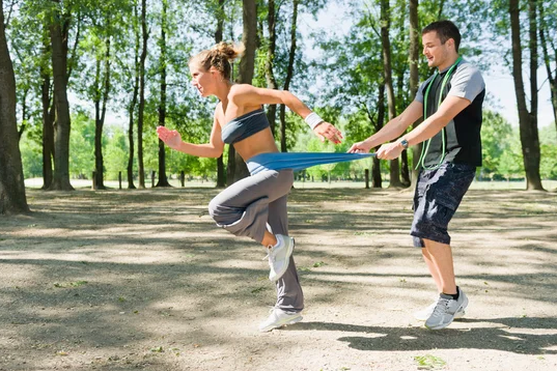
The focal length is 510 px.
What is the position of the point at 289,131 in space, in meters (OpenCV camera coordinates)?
(0.87, -4.11, 38.32)

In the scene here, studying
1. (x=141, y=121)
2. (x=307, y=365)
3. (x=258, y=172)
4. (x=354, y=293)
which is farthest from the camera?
(x=141, y=121)

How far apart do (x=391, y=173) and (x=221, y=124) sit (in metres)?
24.4

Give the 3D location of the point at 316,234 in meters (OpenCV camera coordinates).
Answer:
(0.69, 0.89, 9.10)

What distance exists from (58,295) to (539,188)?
2094 cm

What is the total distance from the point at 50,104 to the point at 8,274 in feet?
99.8

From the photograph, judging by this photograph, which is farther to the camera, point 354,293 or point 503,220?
point 503,220

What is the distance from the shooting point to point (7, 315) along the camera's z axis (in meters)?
4.25

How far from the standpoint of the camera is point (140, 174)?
32618mm

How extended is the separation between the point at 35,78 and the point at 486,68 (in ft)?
78.0

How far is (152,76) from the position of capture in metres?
33.3

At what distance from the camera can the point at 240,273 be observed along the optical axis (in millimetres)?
5961

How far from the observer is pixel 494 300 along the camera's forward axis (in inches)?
184

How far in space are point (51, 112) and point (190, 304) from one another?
91.6 ft

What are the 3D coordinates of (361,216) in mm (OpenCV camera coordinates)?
(2037, 751, 12412)

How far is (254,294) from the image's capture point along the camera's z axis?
494 centimetres

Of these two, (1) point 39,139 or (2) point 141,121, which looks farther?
(1) point 39,139

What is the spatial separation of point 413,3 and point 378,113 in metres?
17.2

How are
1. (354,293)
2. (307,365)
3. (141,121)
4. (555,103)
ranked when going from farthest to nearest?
(141,121) → (555,103) → (354,293) → (307,365)

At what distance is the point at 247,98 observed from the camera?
12.2 feet

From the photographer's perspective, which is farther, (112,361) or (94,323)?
(94,323)

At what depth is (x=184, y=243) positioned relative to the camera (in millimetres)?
8186

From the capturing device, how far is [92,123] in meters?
60.8
